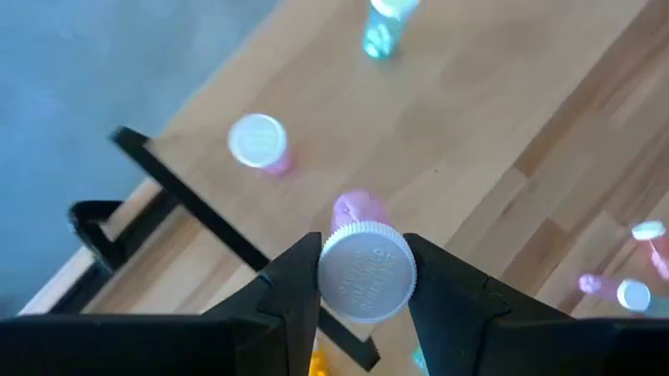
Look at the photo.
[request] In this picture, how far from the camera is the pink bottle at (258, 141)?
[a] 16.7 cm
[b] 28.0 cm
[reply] a
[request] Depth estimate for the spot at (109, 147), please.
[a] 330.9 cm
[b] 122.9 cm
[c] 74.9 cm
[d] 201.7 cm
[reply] b
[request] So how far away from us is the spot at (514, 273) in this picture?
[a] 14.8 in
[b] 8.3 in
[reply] a
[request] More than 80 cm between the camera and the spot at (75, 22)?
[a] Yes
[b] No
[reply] a
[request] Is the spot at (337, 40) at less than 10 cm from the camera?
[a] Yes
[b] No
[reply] b
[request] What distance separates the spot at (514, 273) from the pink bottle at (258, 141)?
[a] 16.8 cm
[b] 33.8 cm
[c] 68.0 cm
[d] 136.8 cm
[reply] b
